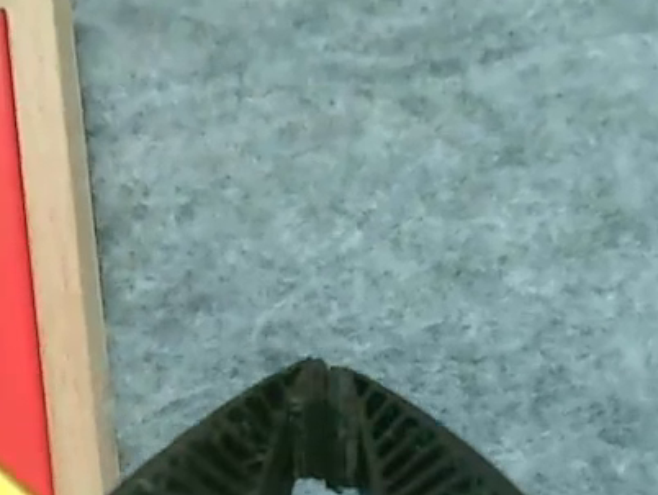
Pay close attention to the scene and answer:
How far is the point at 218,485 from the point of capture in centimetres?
9.6

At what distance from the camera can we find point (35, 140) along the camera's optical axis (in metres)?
0.148

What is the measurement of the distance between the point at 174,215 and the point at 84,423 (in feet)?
0.142

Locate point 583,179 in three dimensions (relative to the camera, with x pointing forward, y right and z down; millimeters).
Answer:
(145, 51, -14)

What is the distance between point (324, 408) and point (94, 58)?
9.0 cm

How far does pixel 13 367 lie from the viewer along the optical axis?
5.70 inches

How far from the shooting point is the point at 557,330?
0.143 meters

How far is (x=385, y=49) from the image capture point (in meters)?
0.151

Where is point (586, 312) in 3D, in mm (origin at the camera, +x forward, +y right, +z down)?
(143, 51, 13)

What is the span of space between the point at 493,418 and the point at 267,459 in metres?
0.059

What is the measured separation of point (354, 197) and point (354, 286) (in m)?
0.018

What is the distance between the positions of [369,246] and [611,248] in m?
0.048

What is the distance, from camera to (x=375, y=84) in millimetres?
151

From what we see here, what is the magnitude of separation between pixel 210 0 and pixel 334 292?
0.066 metres

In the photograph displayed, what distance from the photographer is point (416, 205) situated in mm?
148

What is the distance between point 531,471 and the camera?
14.3cm

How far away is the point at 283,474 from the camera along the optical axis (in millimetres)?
107

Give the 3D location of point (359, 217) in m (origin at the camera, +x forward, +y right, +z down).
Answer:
(0.149, 0.006, -0.006)
